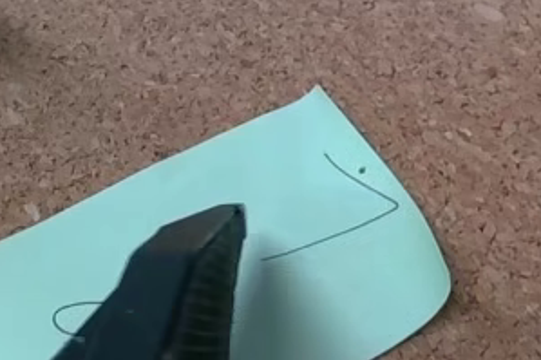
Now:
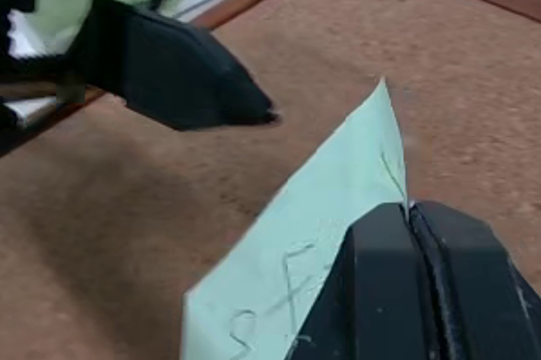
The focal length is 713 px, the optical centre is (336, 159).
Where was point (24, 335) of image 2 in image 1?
out of view
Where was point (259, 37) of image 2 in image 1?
out of view
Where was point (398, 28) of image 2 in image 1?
out of view
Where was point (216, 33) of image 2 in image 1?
out of view
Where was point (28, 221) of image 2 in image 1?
out of view
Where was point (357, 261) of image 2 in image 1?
on the gripper
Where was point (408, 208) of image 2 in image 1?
on the gripper
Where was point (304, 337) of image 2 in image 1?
on the gripper
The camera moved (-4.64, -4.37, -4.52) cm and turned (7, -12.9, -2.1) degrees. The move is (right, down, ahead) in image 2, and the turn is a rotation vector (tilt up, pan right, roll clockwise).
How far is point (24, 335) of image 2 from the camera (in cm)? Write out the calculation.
In image 1: out of view, so can't triangulate
Depth ≈ 23.3 cm
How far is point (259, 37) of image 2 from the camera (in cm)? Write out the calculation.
In image 1: out of view, so can't triangulate
Depth ≈ 33.5 cm
